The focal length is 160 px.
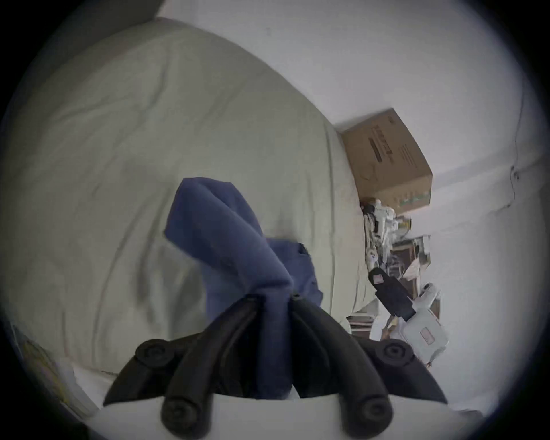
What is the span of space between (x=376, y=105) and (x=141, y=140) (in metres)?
1.327

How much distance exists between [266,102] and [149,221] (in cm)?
51.5

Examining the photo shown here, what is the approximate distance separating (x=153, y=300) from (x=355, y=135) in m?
1.379

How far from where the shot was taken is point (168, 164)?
8.45 inches

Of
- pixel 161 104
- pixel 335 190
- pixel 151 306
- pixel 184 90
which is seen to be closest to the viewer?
pixel 151 306

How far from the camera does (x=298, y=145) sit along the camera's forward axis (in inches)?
20.37

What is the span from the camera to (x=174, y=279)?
18.8 centimetres

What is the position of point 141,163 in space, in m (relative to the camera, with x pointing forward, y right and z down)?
(0.182, -0.202, -0.086)

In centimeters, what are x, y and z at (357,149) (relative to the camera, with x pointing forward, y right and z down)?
(99.5, 58.1, -50.6)

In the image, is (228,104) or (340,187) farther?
(340,187)

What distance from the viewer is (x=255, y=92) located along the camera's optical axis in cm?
43.8

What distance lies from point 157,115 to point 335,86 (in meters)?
1.027

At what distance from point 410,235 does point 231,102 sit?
10.780ft

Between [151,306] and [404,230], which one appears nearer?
[151,306]

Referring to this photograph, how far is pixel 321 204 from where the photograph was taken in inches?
20.24

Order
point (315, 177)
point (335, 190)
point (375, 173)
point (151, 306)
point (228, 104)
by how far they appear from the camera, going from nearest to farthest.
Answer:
point (151, 306)
point (228, 104)
point (315, 177)
point (335, 190)
point (375, 173)

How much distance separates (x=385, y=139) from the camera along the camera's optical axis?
84.1cm

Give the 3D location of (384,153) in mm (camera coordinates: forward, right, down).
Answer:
(837, 700, -435)

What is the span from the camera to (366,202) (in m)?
0.907

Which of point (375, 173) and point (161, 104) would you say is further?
point (375, 173)

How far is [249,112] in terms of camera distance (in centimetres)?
38.6

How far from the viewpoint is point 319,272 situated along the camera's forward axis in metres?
0.414

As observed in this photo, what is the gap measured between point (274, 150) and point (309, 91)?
2.517 feet
